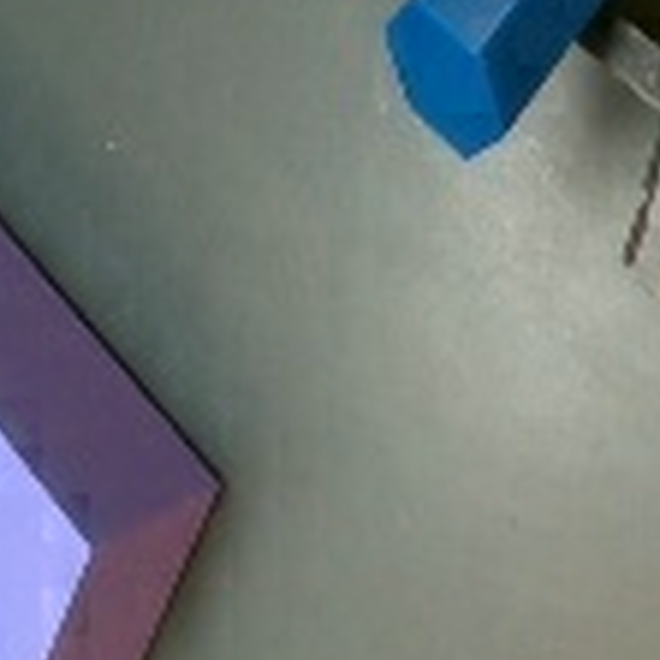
**How far is the spot at pixel 615,383 from me, looking through this camera?**
20.5 cm.

**How far is the spot at pixel 98,419 from me, looking through this camera?**
23.6 cm.

**How far is the spot at pixel 306,8 from me, looking through this camera?**
23.2 cm.

**How far is the spot at pixel 127,38 from me, looking through this camera?**
25.6 cm.

**How far is the spot at pixel 561,92 from me, looking through this camera?**
20.5 cm.

